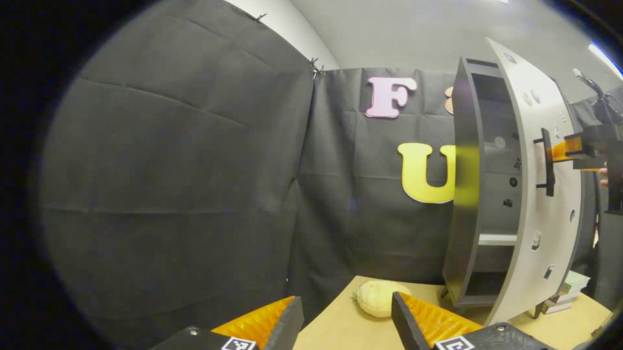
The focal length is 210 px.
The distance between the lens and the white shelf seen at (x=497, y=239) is 38.6 centimetres.
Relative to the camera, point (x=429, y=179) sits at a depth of 90.6 centimetres.
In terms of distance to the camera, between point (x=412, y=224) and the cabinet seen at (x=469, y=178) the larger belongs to point (x=412, y=224).
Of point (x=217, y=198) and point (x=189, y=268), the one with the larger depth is point (x=217, y=198).
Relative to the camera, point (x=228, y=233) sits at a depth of 74.9 centimetres.
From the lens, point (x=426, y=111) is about 104.1 centimetres away.
